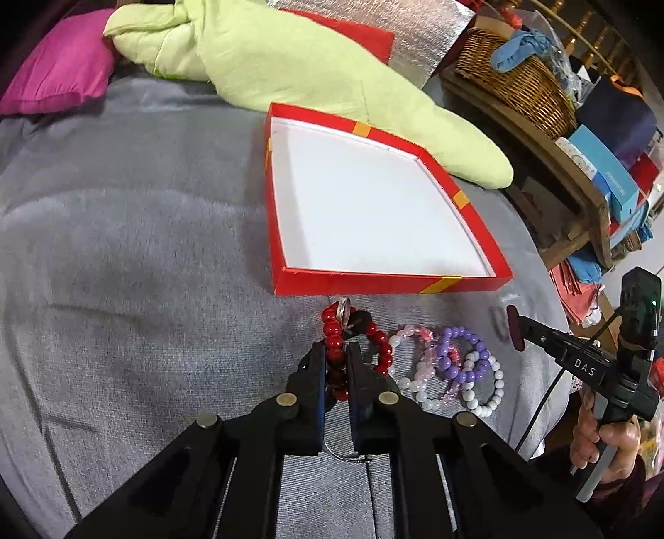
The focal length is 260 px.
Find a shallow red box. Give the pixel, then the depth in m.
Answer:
[386, 284], 0.180 m

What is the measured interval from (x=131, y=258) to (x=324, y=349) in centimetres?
14.2

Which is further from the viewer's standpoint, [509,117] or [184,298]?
[509,117]

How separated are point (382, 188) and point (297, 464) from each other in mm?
279

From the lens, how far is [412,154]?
0.378 metres

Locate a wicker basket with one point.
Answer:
(514, 79)

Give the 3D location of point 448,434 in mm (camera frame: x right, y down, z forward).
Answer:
(34, 44, 60)

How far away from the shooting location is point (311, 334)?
0.158 m

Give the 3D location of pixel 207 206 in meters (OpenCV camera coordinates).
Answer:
(-0.100, -0.063, 0.181)

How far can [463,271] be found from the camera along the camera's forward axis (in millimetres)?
253

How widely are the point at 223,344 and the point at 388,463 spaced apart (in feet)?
0.409

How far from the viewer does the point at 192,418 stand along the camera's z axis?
10.4cm

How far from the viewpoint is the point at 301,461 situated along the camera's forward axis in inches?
4.50

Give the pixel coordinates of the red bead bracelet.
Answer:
(375, 336)

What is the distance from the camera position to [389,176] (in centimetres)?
30.4

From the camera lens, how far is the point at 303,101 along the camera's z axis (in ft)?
0.996

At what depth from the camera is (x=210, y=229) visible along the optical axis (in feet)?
0.561

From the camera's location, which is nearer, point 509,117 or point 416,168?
point 416,168

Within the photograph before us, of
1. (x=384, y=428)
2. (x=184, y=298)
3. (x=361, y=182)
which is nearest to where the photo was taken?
(x=384, y=428)

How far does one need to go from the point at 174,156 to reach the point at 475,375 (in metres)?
0.337
